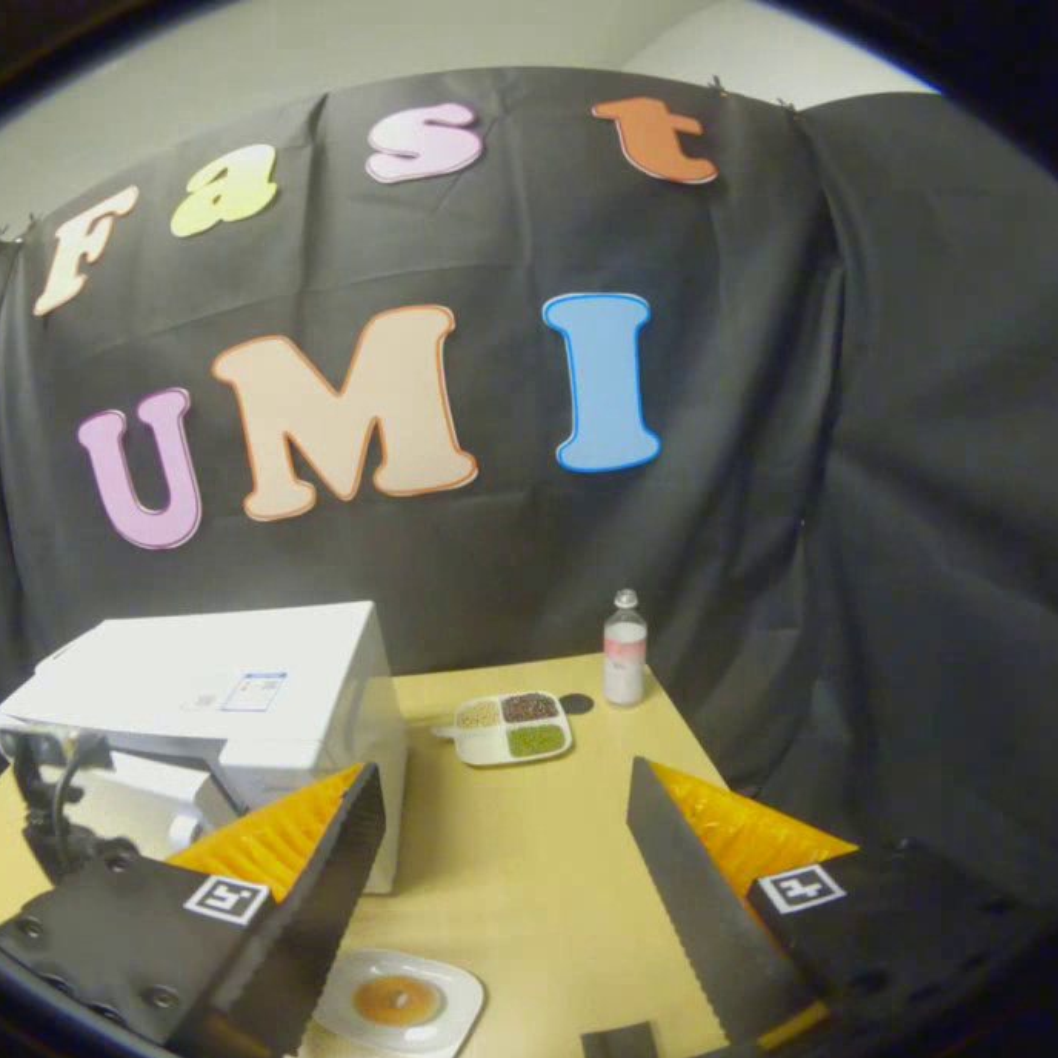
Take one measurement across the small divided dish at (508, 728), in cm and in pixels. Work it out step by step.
Actual size ~ 16.4 cm
Edge pixels: (450, 738), (566, 720)
Apparent size = sqrt((566 - 450)**2 + (738 - 720)**2) = 117 px
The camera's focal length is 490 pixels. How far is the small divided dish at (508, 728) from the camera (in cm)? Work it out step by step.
Depth = focal length * actual size / apparent size = 490 * 16.4 / 117 = 68.7 cm
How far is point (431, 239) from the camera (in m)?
0.546
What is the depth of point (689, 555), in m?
0.756
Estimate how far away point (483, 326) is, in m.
0.601
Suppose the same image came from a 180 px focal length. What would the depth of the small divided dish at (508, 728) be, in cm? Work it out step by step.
Depth = focal length * actual size / apparent size = 180 * 16.4 / 117 = 25.2 cm
